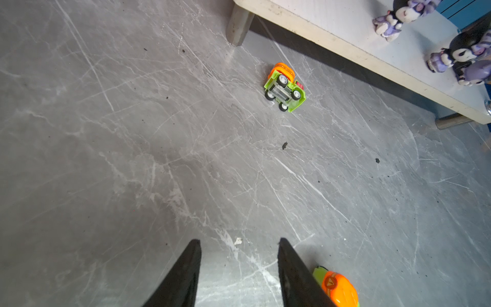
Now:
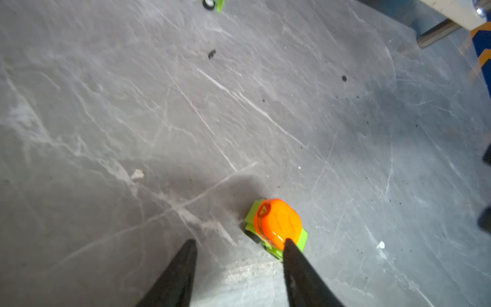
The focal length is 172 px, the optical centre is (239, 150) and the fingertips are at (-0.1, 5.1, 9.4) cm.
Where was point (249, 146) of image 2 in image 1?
[309, 220]
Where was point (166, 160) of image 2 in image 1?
[255, 230]
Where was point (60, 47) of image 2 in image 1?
[197, 146]
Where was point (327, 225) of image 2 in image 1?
[366, 291]
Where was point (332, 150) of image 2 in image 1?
[369, 224]
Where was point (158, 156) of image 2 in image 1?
[250, 227]
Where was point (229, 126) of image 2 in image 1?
[295, 203]
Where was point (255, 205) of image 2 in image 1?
[317, 273]
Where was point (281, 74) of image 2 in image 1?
[331, 159]
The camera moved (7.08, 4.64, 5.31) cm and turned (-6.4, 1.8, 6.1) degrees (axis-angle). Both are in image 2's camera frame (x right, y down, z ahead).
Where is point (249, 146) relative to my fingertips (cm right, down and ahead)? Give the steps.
Match in image 1: (309, 220)
Lens distortion: small
Corrected for the turn = (309, 220) rotated by (6.4, -1.8, -6.1) degrees = (306, 191)
Disparity in x = 306 − 249 = 57 px
Pixels from centre = 306 − 239 = 67 px
Depth = (focal length × move right − pixels from centre × move ahead) / disparity = (172 × 7.08 − 67 × 5.31) / 57 = (1217.76 − 355.77) / 57 = 861.99 / 57 = 15.1 cm
Right of the camera = (x − centre x) × depth / focal length = (249 − 239) × 15.1 / 172 = 0.9 cm
Down from the camera = (y − centre y) × depth / focal length = (146 − 150) × 15.1 / 172 = -0.4 cm
From the fingertips = (right, down, depth) − fingertips = (0.9, -0.4, 15.1) − (-0.1, 5.1, 9.4) = (1.0, -5.5, 5.7) cm
Between the fingers? no
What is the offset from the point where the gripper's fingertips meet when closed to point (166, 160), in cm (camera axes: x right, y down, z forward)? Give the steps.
Match in image 1: (255, 230)
Lens distortion: small
Corrected for the turn = (255, 230) rotated by (6.4, -1.8, -6.1) degrees = (256, 206)
Disparity in x = 256 − 166 = 90 px
Pixels from centre = 256 − 239 = 17 px
Depth = (focal length × move right − pixels from centre × move ahead) / disparity = (172 × 7.08 − 17 × 5.31) / 90 = (1217.76 − 90.27) / 90 = 1127.49 / 90 = 12.5 cm
Right of the camera = (x − centre x) × depth / focal length = (166 − 239) × 12.5 / 172 = -5.3 cm
Down from the camera = (y − centre y) × depth / focal length = (160 − 150) × 12.5 / 172 = 0.7 cm
From the fingertips = (right, down, depth) − fingertips = (-5.3, 0.7, 12.5) − (-0.1, 5.1, 9.4) = (-5.2, -4.4, 3.1) cm
Between the fingers? no
